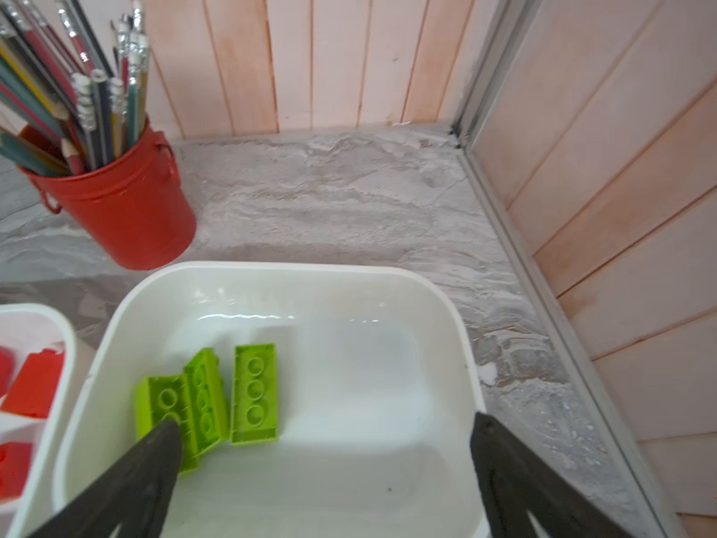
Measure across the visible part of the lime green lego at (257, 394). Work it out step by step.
True size ~ 3.2 cm
Endpoints: (232, 395), (276, 394)
Size in pixels = sqrt((276 - 232)**2 + (395 - 394)**2) = 44 px
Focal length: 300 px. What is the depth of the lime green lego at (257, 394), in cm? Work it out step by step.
Depth = focal length * true size / size in pixels = 300 * 3.2 / 44 = 21.8 cm
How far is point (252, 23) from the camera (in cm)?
32.9
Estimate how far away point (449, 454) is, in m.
0.20
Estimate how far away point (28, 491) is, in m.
0.16
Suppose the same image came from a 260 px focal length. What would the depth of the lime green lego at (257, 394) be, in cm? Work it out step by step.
Depth = focal length * true size / size in pixels = 260 * 3.2 / 44 = 18.9 cm
